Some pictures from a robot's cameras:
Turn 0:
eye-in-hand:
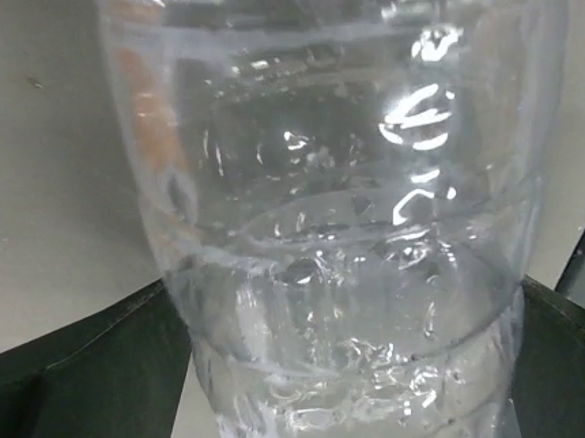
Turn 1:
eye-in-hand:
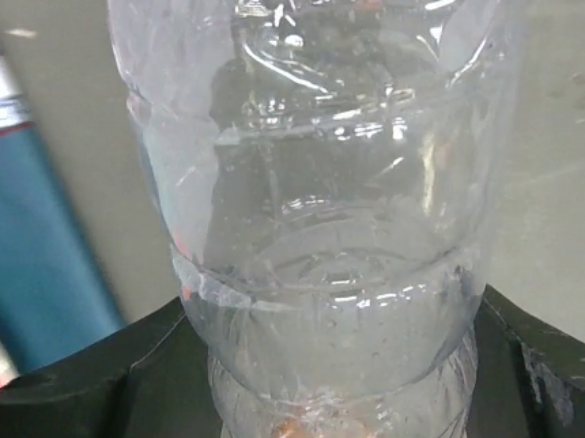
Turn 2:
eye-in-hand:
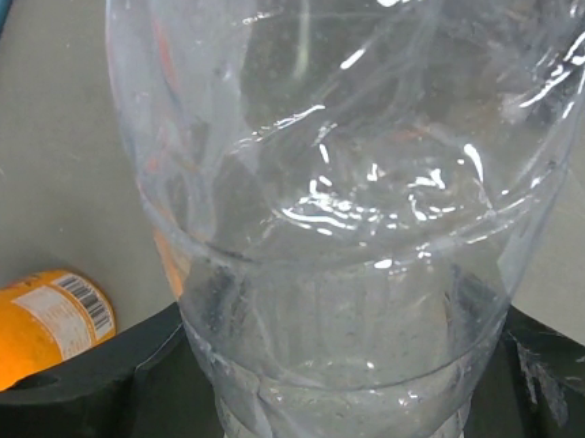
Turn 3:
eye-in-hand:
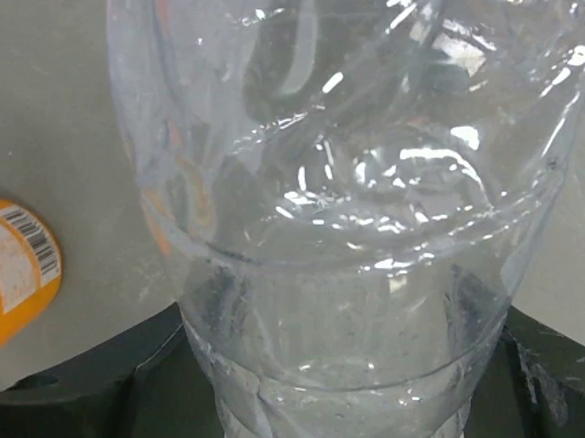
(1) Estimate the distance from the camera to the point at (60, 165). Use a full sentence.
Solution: Measured from the camera, the point at (60, 165) is 25.8 cm away.
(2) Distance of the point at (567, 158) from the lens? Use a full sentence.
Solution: From the look of it, the point at (567, 158) is 25.8 cm from the camera.
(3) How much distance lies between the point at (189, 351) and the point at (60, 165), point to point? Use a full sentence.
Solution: The vector from the point at (189, 351) to the point at (60, 165) has a length of 18.0 cm.
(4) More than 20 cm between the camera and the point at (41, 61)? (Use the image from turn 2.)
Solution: yes
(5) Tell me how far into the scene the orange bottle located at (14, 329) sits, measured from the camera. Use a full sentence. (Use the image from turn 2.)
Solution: The z-distance from the camera to the orange bottle located at (14, 329) is 23.3 cm.
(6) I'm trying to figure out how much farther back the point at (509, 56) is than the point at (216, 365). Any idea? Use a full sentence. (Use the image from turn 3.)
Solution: The range offset of the point at (509, 56) beyond the point at (216, 365) is 13.4 cm.
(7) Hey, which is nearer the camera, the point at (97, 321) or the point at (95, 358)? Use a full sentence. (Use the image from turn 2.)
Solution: Between the point at (97, 321) and the point at (95, 358), the lens is nearest to the point at (95, 358).
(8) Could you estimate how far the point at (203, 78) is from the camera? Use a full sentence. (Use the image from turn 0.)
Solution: The range from the camera to the point at (203, 78) is 10.4 cm.
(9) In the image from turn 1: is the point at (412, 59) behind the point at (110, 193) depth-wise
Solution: no
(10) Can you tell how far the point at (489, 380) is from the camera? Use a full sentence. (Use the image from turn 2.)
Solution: The point at (489, 380) lies at roughly 10.4 cm from the camera.
